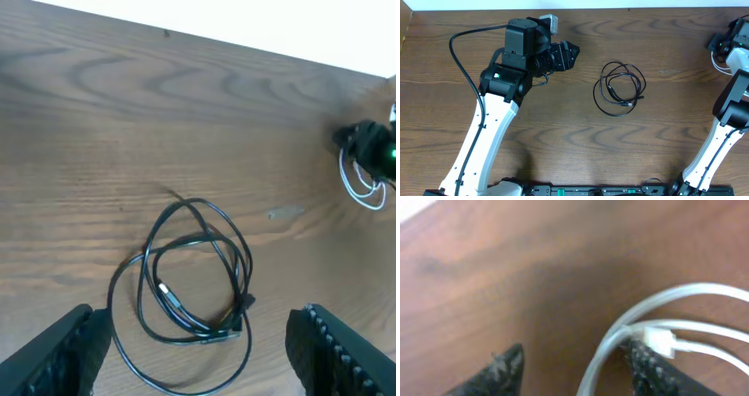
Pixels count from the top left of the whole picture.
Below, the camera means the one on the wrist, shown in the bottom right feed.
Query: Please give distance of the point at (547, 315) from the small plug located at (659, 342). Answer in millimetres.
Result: Approximately 73 millimeters
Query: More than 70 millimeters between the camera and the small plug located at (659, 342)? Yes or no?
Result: Yes
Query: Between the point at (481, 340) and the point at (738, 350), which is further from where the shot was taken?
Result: The point at (481, 340)
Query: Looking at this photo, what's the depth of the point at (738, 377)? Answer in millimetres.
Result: Approximately 96 millimeters
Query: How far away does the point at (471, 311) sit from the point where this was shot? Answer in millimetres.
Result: Approximately 140 millimeters
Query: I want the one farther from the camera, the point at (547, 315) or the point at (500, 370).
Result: The point at (547, 315)
